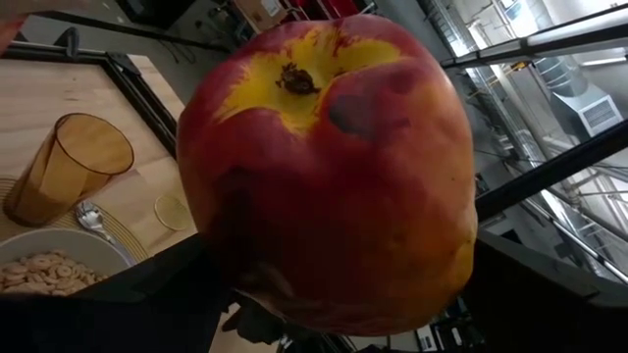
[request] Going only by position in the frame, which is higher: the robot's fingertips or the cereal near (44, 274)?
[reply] The robot's fingertips
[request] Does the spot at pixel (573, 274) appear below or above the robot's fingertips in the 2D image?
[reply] Below
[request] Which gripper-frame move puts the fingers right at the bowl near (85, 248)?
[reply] 0.316m left, 0.173m down, 0.262m forward
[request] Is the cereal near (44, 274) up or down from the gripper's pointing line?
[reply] Down
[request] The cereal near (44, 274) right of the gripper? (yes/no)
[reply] No
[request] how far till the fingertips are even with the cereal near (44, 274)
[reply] 0.204m
